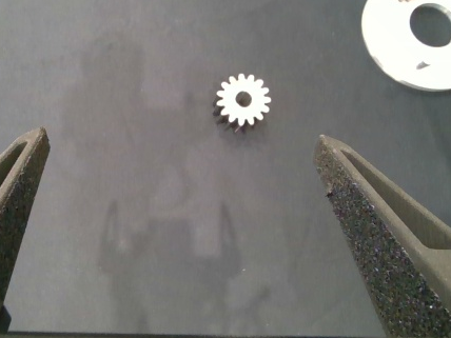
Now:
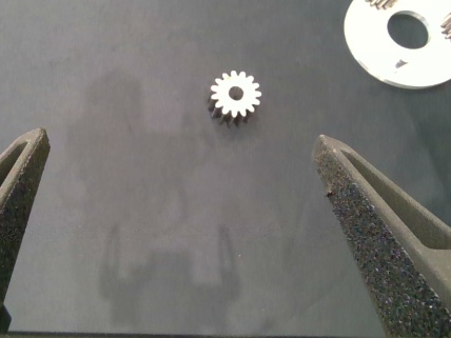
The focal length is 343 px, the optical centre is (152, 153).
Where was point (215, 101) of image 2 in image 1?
[221, 108]
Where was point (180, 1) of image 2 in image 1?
out of view
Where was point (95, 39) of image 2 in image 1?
[91, 35]
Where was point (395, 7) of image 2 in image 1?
[419, 0]
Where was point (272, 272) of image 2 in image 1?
[277, 286]
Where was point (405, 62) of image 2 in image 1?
[427, 64]
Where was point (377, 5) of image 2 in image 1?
out of view
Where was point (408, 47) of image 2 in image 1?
[430, 45]
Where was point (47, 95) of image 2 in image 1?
[41, 97]
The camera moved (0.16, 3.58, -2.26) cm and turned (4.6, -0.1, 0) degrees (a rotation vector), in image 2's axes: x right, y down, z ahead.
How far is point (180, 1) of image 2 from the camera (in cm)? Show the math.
Match in image 1: out of view, so can't triangulate
Depth ≈ 41.0 cm
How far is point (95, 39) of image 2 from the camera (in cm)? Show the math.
Match in image 1: (91, 35)
Lens distortion: small
Without the rotation = (91, 35) rotated by (-4.6, 0.1, 0) degrees = (93, 65)
Shift in y = 65 − 39 = 26 px
Pixels from centre = 65 − 153 = -88 px
Depth = (focal length × move down − pixels from centre × move ahead) ÷ shift = (343 × 3.58 − (-88) × (-2.26)) ÷ 26 = (1227.94 − 198.88) ÷ 26 = 1029.06 ÷ 26 = 39.6 cm
